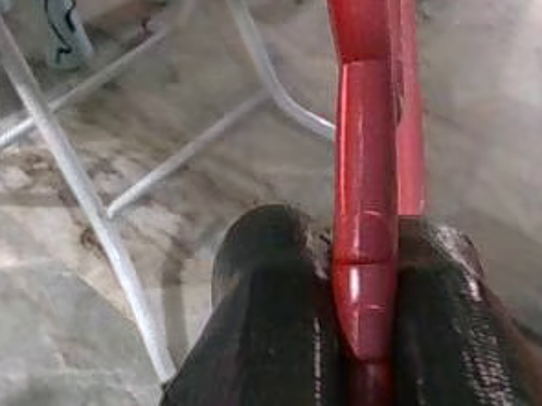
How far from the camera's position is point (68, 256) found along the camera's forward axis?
106.1 cm

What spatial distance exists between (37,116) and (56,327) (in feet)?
0.983

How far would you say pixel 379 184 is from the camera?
0.072 metres

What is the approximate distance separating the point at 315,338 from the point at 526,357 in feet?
0.060

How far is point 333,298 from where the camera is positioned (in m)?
0.070

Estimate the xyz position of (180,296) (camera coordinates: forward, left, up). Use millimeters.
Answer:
(1015, 123, -129)

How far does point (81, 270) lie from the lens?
3.423 feet

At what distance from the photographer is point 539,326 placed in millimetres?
976

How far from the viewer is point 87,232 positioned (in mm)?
1091

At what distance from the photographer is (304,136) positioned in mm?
1215

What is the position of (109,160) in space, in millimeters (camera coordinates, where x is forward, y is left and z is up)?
(1189, 259, 67)

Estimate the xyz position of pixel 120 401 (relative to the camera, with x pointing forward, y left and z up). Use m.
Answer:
(0.915, 0.186, -0.246)

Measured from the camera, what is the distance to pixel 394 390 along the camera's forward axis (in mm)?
65

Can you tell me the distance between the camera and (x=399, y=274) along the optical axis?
0.071 metres

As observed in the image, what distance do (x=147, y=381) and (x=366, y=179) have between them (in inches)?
35.61
